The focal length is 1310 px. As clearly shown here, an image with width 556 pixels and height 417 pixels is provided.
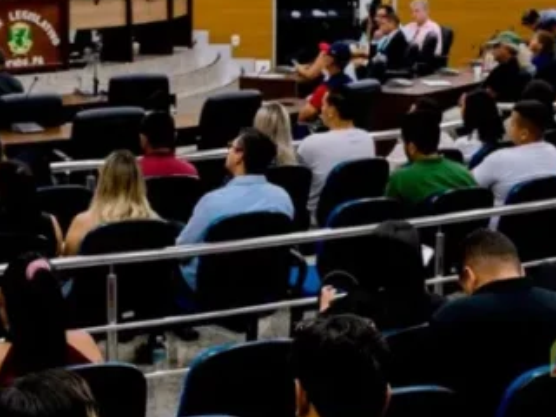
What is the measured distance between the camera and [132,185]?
17.1ft

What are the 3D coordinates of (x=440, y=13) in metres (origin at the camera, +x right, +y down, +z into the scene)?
(2.10, -2.53, 16.71)

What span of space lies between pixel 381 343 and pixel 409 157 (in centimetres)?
351

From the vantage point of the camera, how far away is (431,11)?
658 inches

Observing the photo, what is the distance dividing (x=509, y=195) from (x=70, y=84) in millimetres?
6917

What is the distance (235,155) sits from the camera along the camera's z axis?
585 centimetres

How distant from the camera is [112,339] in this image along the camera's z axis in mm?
4738

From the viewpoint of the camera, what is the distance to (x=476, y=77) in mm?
11734

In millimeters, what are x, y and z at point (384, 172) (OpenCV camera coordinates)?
(537, -181, 6551)

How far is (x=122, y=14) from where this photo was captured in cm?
1282

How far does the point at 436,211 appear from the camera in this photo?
5.64m

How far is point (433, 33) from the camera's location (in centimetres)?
1271

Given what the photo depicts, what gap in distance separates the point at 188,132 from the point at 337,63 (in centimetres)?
193

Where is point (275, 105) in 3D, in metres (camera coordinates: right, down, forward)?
(-0.01, -0.54, 6.83)

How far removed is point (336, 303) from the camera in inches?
147
